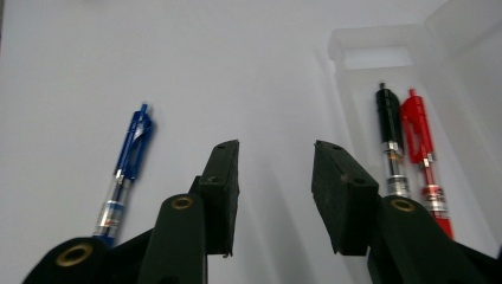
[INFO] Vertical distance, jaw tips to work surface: 0.061 meters
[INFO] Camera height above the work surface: 0.165 meters
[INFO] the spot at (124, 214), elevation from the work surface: 0.000 meters
